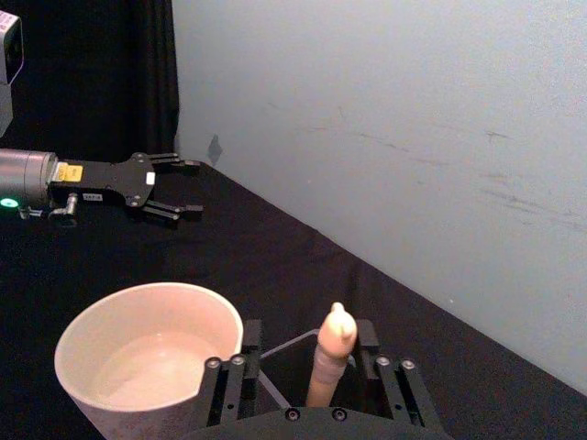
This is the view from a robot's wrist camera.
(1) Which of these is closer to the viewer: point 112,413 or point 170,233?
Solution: point 112,413
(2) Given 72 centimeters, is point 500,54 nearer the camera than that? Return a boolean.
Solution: True
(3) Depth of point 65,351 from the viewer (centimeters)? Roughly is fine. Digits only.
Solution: 25
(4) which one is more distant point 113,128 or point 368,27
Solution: point 113,128
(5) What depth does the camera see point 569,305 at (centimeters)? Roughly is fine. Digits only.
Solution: 35
